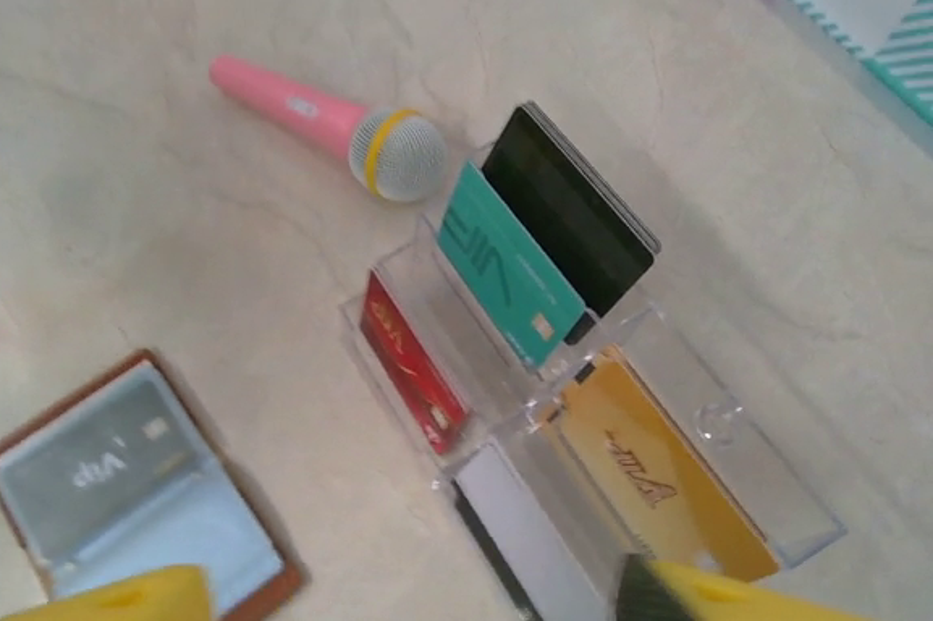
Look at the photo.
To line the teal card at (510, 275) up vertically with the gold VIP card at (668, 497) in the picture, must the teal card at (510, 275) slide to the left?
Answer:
No.
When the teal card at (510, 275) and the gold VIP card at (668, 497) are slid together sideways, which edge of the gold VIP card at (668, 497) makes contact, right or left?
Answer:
Left.
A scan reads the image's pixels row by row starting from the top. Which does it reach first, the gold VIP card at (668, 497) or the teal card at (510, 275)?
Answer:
The teal card.
